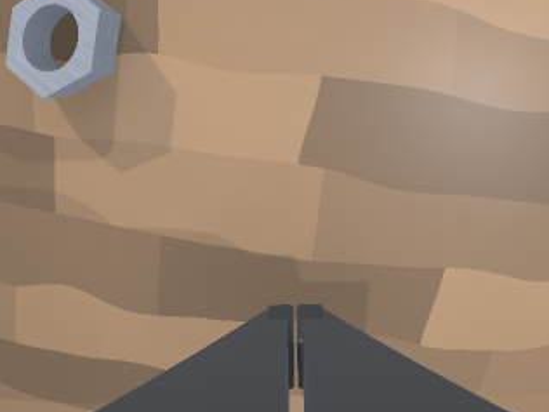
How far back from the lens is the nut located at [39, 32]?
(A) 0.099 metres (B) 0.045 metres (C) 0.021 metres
A
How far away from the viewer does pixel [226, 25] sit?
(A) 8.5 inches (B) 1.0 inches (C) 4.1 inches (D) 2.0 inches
C
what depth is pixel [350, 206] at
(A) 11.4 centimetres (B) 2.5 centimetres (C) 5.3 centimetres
A
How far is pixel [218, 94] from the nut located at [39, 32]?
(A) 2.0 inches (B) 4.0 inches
A
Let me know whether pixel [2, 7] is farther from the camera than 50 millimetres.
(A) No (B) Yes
B
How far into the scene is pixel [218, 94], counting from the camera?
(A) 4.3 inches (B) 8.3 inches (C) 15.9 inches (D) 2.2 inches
A
